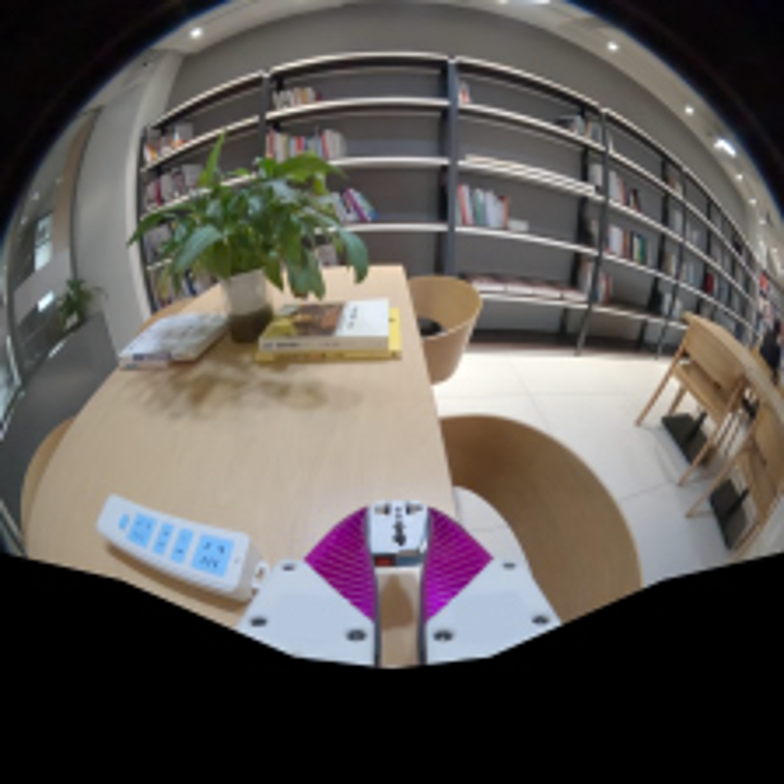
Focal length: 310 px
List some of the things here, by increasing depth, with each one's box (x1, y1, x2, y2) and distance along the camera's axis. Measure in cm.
white power strip: [98, 494, 266, 602], 17.5 cm
wooden chair: [441, 416, 640, 623], 27.1 cm
green potted plant: [130, 133, 368, 343], 35.5 cm
book: [256, 308, 402, 364], 46.3 cm
book: [259, 298, 388, 354], 47.9 cm
book: [119, 315, 228, 368], 50.1 cm
wooden chair: [410, 276, 483, 385], 89.7 cm
book: [466, 273, 508, 294], 177.5 cm

